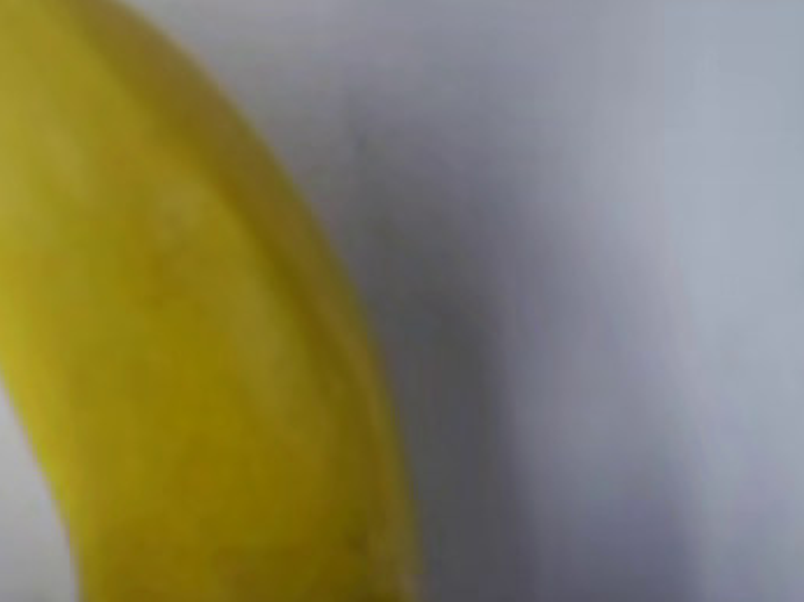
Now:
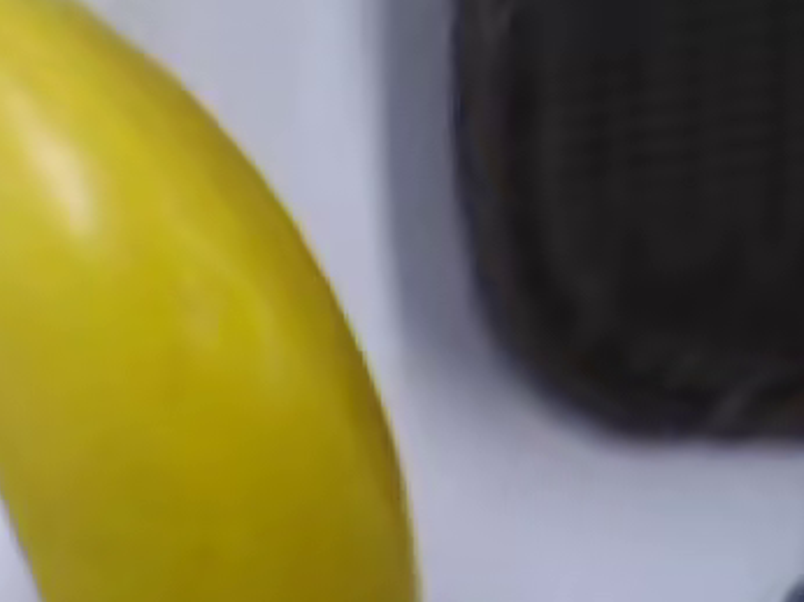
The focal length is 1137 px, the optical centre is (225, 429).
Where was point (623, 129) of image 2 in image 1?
out of view
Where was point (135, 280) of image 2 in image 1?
moved
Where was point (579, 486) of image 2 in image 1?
out of view
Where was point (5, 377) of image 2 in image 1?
moved
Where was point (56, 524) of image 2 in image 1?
moved
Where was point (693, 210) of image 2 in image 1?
out of view
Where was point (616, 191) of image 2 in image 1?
out of view
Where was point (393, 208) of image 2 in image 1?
out of view
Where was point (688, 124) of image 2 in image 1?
out of view
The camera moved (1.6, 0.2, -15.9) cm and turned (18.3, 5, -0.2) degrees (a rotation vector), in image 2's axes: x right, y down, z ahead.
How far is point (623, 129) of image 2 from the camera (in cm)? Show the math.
In image 1: out of view, so can't triangulate
Depth ≈ 29.4 cm
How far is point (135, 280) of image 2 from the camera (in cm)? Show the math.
In image 1: it moved, so can't triangulate
Depth ≈ 8.4 cm
